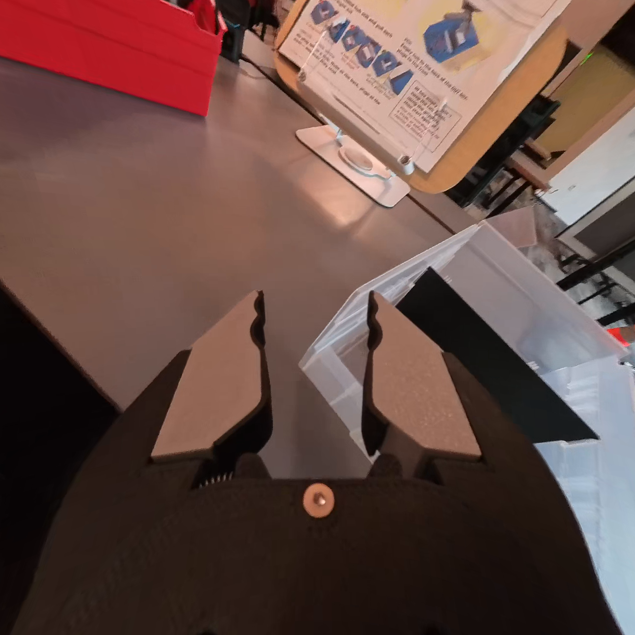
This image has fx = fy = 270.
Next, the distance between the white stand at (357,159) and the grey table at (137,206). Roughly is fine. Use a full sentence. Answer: In the real scene, the white stand at (357,159) and the grey table at (137,206) are separated by 41cm, point to point.
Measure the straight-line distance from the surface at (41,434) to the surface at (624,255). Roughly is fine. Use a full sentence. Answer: The real-world distance between the surface at (41,434) and the surface at (624,255) is approximately 104cm.
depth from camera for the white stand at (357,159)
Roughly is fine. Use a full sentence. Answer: In this image, the depth of the white stand at (357,159) is roughly 51cm.
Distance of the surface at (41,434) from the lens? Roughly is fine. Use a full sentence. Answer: From the viewpoint of this photo, the surface at (41,434) is 20cm away.
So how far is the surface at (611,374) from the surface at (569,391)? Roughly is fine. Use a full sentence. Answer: The estimated distance from the surface at (569,391) to the surface at (611,374) is 4cm.
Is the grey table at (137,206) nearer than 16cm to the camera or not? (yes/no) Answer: no
